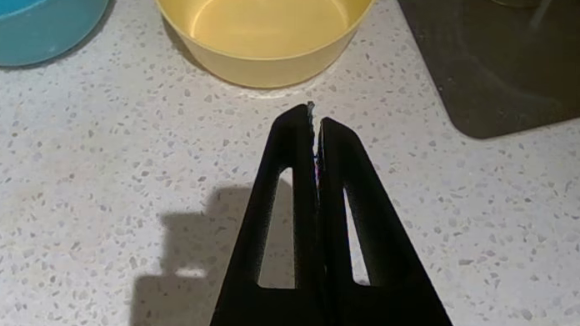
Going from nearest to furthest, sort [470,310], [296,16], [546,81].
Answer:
[470,310]
[296,16]
[546,81]

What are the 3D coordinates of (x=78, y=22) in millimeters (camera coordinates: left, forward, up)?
(113, 277, 74)

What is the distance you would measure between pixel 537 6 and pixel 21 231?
56.9 centimetres

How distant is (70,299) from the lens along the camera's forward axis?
0.240m

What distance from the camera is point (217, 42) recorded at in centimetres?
30.1

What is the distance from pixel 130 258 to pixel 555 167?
21.4 centimetres

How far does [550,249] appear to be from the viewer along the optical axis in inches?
10.22

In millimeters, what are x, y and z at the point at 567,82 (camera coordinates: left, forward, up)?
(-281, 563, 82)

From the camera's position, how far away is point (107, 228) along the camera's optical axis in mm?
255

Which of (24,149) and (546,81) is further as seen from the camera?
(546,81)

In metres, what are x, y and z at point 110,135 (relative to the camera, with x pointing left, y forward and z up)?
(0.094, 0.275, 0.014)

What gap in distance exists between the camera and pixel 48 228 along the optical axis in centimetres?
25.3

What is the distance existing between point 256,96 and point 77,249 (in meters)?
0.119

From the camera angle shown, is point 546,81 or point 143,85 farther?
point 546,81

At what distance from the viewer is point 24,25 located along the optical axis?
0.251 meters

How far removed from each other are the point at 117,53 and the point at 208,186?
0.097 metres

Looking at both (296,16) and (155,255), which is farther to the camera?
(296,16)

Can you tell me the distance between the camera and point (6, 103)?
0.919 ft

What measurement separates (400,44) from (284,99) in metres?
0.072

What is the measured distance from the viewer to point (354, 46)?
0.303m

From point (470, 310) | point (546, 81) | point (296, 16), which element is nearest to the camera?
point (470, 310)

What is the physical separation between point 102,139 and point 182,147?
1.66 inches

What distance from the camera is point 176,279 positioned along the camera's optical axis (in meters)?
0.246
